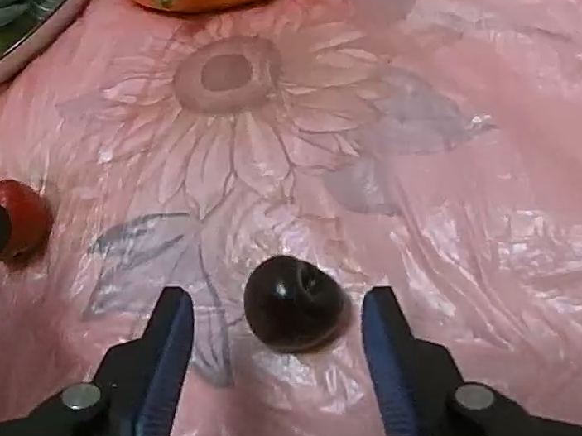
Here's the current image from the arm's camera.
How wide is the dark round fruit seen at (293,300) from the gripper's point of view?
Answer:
2.9 cm.
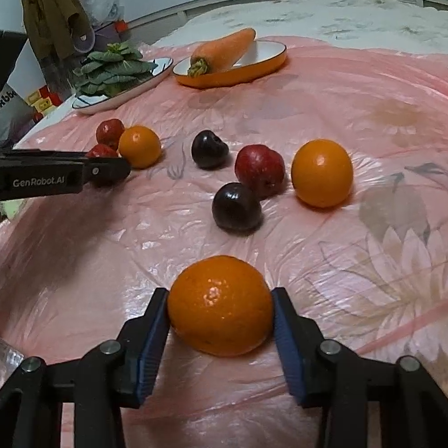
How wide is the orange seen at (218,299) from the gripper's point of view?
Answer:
4.0 cm.
